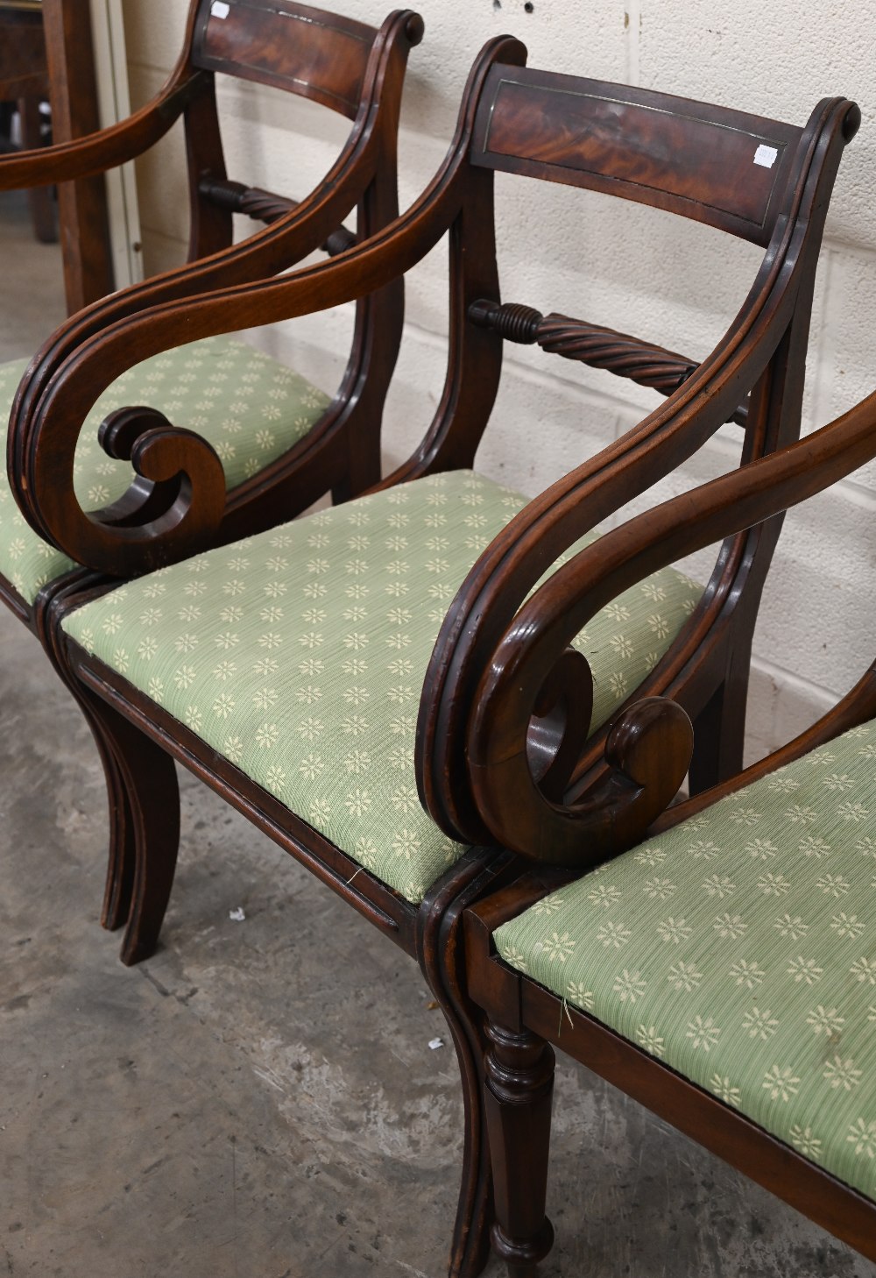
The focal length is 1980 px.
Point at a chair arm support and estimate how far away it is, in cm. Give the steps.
Location: (626, 477)
Edge pixels: (416, 768), (856, 109)
Apparent size = √((856 - 416)² + (768 - 109)²) = 792 px
Actual size ≈ 68.7 cm
Depth = focal length × actual size / apparent size = 1980 × 68.7 / 792 = 171.8 cm
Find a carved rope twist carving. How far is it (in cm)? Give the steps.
Location: (265, 209)
Edge pixels: (201, 181), (353, 244)
Apparent size = √((353 - 201)² + (244 - 181)²) = 165 px
Actual size ≈ 21.8 cm
Depth = focal length × actual size / apparent size = 1980 × 21.8 / 165 = 261.6 cm
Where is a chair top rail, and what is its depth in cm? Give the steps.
Location: (639, 145)
Edge pixels: (480, 110), (787, 181)
Apparent size = √((787 - 480)² + (181 - 110)²) = 315 px
Actual size ≈ 32.9 cm
Depth = focal length × actual size / apparent size = 1980 × 32.9 / 315 = 206.8 cm
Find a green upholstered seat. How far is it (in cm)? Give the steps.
Location: (346, 656)
Edge pixels: (91, 650), (683, 620)
Apparent size = √((683 - 91)² + (650 - 620)²) = 593 px
Actual size ≈ 59.5 cm
Depth = focal length × actual size / apparent size = 1980 × 59.5 / 593 = 198.7 cm
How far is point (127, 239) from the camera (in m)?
3.243
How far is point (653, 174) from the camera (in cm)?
205.6
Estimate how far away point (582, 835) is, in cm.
172.7
